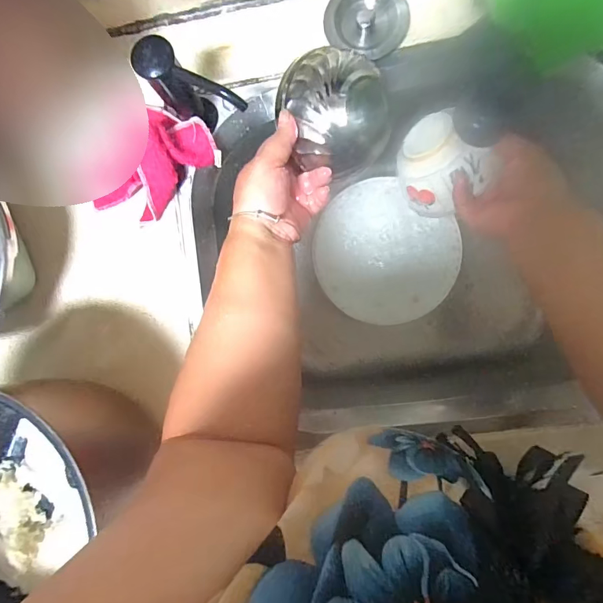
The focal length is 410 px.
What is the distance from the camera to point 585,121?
42.1cm

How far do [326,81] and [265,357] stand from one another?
239mm

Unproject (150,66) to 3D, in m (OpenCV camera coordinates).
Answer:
(-0.129, -0.201, 0.347)

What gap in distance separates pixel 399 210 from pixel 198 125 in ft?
0.94

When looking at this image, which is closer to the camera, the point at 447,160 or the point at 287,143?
the point at 287,143

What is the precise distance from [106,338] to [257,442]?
9.53 inches

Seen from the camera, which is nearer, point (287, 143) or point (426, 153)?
point (287, 143)

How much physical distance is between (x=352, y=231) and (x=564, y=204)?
0.28 meters

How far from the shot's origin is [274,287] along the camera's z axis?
0.34 metres

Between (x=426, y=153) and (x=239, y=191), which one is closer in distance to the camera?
(x=239, y=191)

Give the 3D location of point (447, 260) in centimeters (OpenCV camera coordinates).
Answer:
(19.7, -5.6, 54.8)

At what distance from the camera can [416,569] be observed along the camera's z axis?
16.6 cm

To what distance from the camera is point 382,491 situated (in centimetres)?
20.7

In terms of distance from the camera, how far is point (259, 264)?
1.124 feet

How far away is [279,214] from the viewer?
0.36 metres

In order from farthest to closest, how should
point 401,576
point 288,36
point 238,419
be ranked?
1. point 288,36
2. point 238,419
3. point 401,576

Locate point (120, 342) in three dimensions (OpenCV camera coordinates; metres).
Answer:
(-0.203, 0.046, 0.454)

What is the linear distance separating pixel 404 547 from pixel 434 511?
0.03m

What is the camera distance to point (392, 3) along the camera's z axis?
1.353 ft

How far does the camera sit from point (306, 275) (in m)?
0.60

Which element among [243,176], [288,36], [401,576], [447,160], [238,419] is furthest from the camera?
[288,36]

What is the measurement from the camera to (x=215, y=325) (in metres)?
0.32

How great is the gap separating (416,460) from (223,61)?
0.44 m
